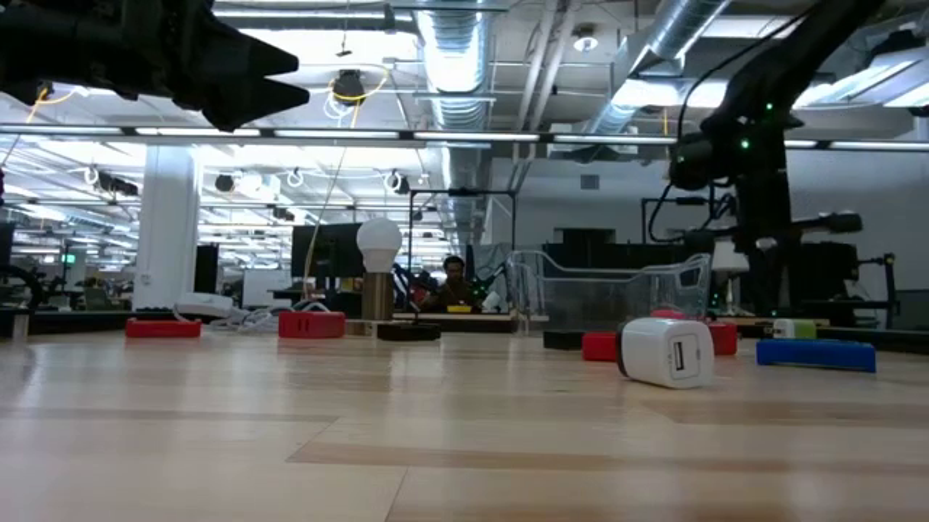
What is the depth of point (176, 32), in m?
0.326
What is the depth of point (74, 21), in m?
0.347
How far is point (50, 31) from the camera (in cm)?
34.3
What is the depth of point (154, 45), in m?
0.299
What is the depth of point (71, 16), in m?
0.348
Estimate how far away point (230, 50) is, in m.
0.351
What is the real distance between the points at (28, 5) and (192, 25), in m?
0.135
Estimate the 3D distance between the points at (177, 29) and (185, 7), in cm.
1.6
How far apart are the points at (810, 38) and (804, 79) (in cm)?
4.5
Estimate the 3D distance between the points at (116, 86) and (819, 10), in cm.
68.3
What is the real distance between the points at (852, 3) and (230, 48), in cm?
59.6
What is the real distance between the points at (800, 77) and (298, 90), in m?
0.546
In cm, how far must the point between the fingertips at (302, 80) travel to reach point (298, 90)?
3.2
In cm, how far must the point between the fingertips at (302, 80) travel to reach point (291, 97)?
3.4
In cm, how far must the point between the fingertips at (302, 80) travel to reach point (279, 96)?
4.1
